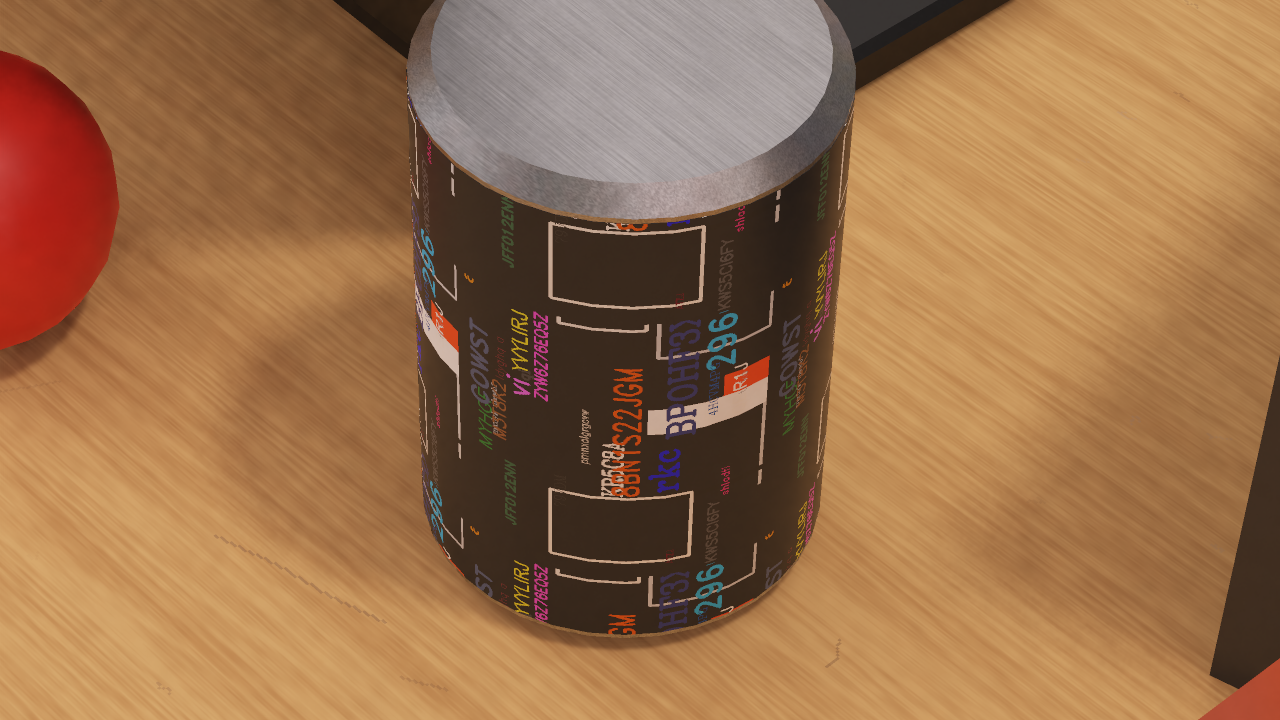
Range to the can located at (626, 297)? [inches] No need to be exact. Number only. 21
Range to the point at (767, 22)? [inches] No need to be exact. Number only. 22
Range to the point at (1217, 233)? [inches] No need to be exact. Number only. 27
Range to the point at (48, 595)? [inches] No need to be exact. Number only. 24
